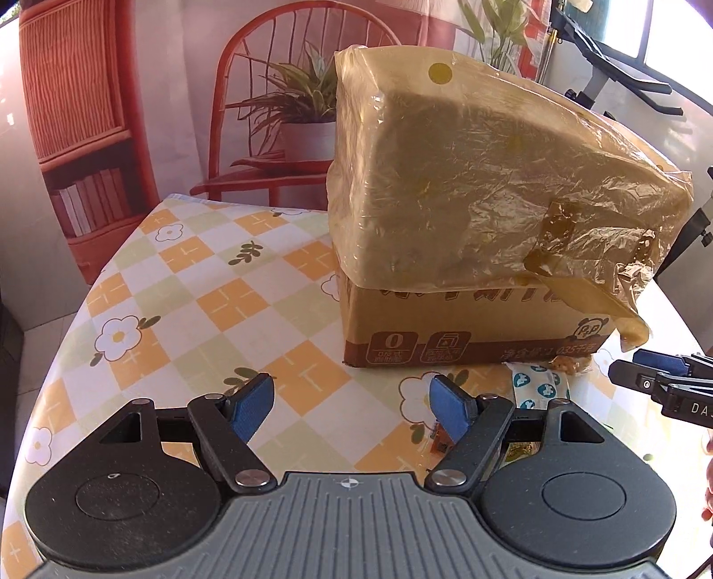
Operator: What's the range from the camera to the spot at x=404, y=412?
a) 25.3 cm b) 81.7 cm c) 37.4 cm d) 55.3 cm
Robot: a)
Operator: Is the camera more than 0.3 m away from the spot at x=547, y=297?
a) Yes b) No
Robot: b)
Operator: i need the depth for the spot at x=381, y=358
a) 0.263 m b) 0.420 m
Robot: a)
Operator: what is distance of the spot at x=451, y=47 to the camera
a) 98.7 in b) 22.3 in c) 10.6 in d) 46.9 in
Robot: b)
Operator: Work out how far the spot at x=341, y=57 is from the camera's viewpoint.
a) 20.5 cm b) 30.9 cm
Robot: a)
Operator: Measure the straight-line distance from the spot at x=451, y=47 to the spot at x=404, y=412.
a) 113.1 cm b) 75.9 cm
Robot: b)
